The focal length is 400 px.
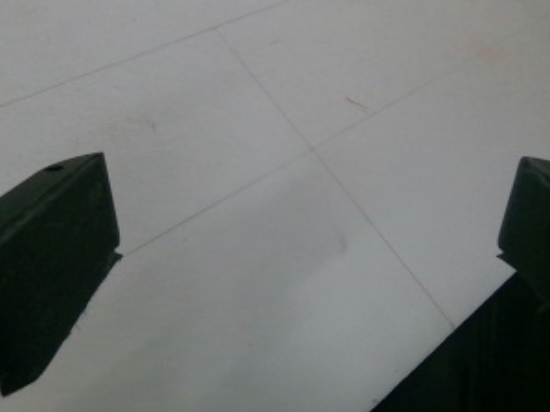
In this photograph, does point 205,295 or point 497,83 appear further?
point 497,83

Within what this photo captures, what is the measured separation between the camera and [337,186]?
195mm

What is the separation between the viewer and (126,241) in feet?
0.539

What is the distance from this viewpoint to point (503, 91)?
0.801 feet

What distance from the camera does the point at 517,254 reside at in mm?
83

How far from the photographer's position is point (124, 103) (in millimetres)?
193

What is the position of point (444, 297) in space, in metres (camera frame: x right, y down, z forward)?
(0.078, 0.042, 0.181)

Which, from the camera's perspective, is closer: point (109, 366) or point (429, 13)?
point (109, 366)

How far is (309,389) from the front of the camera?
15.4 cm

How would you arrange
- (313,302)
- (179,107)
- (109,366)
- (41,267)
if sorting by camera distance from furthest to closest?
1. (179,107)
2. (313,302)
3. (109,366)
4. (41,267)

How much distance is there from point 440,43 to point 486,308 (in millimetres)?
167

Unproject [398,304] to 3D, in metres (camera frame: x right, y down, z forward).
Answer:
(0.055, 0.044, 0.176)

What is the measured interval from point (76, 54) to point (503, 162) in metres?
0.235

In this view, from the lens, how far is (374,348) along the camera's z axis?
16.5 centimetres

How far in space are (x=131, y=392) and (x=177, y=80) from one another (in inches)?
5.72

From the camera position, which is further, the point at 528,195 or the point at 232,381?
the point at 232,381

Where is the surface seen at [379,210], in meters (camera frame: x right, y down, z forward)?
(0.051, 0.002, 0.194)

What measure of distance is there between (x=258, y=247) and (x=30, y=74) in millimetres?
137

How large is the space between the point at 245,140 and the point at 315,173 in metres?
0.038

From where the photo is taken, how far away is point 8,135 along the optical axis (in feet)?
0.574

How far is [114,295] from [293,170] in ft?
0.317

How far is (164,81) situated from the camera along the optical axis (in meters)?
0.203

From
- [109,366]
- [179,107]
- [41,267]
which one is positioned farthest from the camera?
[179,107]
